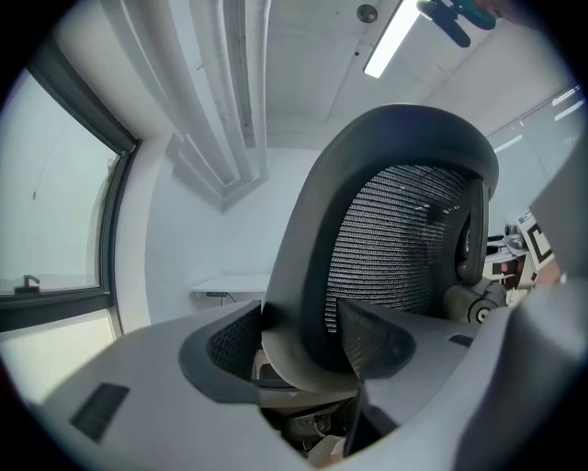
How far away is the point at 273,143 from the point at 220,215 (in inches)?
48.70

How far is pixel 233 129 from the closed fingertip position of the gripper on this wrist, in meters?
1.189

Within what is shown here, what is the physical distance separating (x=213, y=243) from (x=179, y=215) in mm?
564

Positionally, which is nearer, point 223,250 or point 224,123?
point 224,123

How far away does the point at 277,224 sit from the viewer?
154.5cm

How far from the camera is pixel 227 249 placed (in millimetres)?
1422

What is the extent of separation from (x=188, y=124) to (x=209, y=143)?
0.871ft

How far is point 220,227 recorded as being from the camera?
1442mm

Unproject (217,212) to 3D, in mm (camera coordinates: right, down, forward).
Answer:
(-857, -230, 1368)

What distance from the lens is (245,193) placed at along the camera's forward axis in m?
1.541

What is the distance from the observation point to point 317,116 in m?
1.870

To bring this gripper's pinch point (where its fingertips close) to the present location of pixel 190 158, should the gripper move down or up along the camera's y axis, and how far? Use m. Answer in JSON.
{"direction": "up", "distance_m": 0.619}

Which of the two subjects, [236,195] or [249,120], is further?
[249,120]

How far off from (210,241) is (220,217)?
346 millimetres

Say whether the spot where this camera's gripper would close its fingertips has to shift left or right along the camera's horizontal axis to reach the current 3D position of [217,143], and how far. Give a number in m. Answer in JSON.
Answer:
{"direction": "left", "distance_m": 0.676}

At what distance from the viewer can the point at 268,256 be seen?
148.0cm

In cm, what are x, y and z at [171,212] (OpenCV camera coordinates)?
(-75.2, -13.3, 66.0)

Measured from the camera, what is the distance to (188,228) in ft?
2.801

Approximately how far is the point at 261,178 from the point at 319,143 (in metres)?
1.098

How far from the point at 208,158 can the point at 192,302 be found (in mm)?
1207

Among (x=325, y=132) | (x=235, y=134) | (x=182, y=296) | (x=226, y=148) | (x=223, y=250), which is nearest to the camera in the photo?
(x=182, y=296)

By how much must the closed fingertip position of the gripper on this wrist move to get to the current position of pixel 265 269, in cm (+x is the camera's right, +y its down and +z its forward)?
(-34.2, 33.5, 134.5)

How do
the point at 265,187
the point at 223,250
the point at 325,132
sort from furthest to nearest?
the point at 325,132 → the point at 265,187 → the point at 223,250

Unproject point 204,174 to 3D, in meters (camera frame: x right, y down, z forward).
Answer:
(-0.830, -0.539, 1.056)

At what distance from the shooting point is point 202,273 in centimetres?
100.2

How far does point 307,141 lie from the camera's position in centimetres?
186.1
